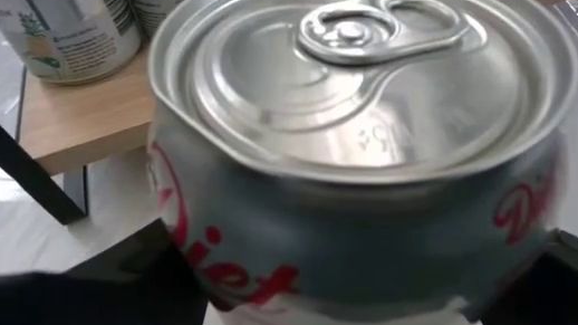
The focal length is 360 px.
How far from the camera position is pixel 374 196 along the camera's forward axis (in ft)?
0.183

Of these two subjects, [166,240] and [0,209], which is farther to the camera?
[0,209]

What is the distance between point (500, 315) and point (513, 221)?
0.086 ft

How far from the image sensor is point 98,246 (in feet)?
0.573

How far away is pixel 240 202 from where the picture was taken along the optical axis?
0.061 meters

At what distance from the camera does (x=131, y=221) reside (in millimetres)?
183

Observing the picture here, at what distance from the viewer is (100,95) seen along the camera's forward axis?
17.2 cm

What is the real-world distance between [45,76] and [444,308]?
19.3 cm

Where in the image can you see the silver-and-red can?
(356,139)

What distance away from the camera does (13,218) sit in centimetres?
18.9

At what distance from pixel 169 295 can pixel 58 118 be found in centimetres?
13.6

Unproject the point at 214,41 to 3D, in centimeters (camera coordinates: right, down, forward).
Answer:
(-1.7, -2.8, 8.2)

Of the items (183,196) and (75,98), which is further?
(75,98)

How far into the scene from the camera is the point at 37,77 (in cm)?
18.4

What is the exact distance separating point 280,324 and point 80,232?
6.04 inches

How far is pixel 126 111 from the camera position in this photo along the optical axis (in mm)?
164

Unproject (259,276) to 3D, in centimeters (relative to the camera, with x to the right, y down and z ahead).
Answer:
(-0.5, 1.9, 6.1)

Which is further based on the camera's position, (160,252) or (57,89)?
(57,89)
